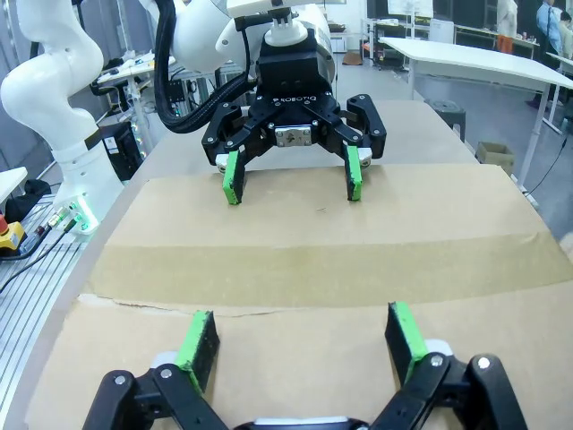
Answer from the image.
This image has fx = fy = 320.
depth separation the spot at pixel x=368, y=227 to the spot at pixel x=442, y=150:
11.3 inches
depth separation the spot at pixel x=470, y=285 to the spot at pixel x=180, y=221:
2.6 inches
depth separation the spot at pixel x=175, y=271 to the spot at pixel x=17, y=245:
14.7 inches
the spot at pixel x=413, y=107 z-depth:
26.2 inches
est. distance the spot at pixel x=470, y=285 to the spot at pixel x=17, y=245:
33.2 inches
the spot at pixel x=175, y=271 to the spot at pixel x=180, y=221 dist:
2.0 inches
